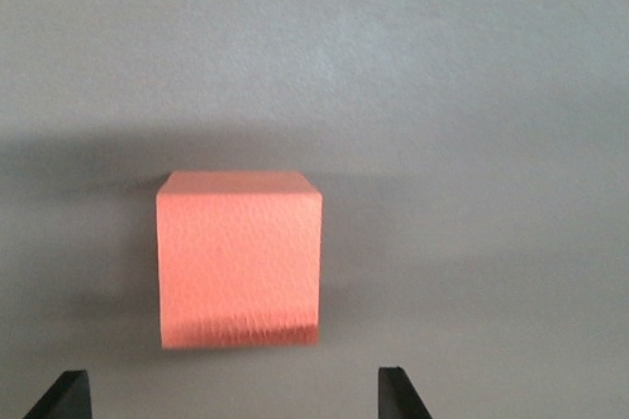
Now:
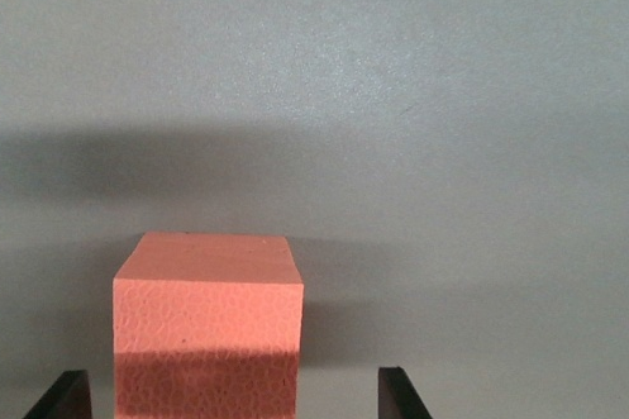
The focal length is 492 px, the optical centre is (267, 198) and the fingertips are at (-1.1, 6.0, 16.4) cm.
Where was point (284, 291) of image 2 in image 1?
[305, 201]
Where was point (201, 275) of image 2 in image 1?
[232, 190]
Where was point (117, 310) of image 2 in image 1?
[160, 224]
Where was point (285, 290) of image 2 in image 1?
[306, 200]
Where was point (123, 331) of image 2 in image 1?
[166, 241]
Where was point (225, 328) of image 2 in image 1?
[255, 235]
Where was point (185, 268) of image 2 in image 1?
[216, 188]
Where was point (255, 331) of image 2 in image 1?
[281, 237]
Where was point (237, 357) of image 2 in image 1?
[266, 261]
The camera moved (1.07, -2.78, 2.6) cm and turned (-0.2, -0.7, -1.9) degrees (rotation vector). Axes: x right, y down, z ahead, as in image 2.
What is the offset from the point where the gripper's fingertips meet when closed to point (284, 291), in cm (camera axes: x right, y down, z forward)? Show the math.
In image 1: (305, 201)
Lens distortion: small
Corrected for the turn = (305, 201) rotated by (0.2, 0.7, 1.9) degrees = (311, 201)
Parallax in y = 201 - 291 = -90 px
Pixels from centre = 201 - 198 = 3 px
Depth = (focal length * move down - pixels from centre * move ahead) / parallax = (492 * (-2.78) - 3 * 2.6) / (-90) = (-1367.76 - 7.8) / (-90) = -1375.56 / (-90) = 15.3 cm
Right of the camera = (x - centre x) * depth / focal length = (284 - 267) * 15.3 / 492 = 0.5 cm
Down from the camera = (y - centre y) * depth / focal length = (291 - 198) * 15.3 / 492 = 2.9 cm
From the fingertips = (right, down, depth) - fingertips = (0.5, 2.9, 15.3) - (-1.1, 6.0, 16.4) = (1.6, -3.1, -1.1) cm
Is that point where the fingertips would close? no
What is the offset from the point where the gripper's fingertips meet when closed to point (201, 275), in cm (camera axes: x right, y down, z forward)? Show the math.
In image 1: (232, 190)
Lens distortion: small
Corrected for the turn = (232, 190) rotated by (0.2, 0.7, 1.9) degrees = (238, 187)
Parallax in y = 187 - 275 = -88 px
Pixels from centre = 187 - 198 = -11 px
Depth = (focal length * move down - pixels from centre * move ahead) / parallax = (492 * (-2.78) - (-11) * 2.6) / (-88) = (-1367.76 - (-28.6)) / (-88) = -1339.16 / (-88) = 15.2 cm
Right of the camera = (x - centre x) * depth / focal length = (201 - 267) * 15.2 / 492 = -2.0 cm
Down from the camera = (y - centre y) * depth / focal length = (275 - 198) * 15.2 / 492 = 2.4 cm
From the fingertips = (right, down, depth) - fingertips = (-2.0, 2.4, 15.2) - (-1.1, 6.0, 16.4) = (-0.9, -3.6, -1.2) cm
Is that point where the fingertips would close? no
